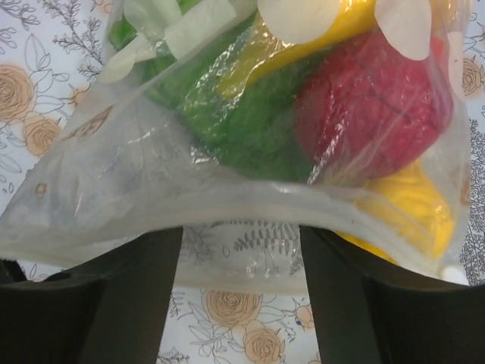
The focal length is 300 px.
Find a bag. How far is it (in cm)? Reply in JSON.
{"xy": [315, 113], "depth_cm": 13.7}
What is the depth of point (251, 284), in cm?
21.3
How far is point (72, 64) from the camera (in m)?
0.206
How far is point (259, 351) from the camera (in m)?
0.214
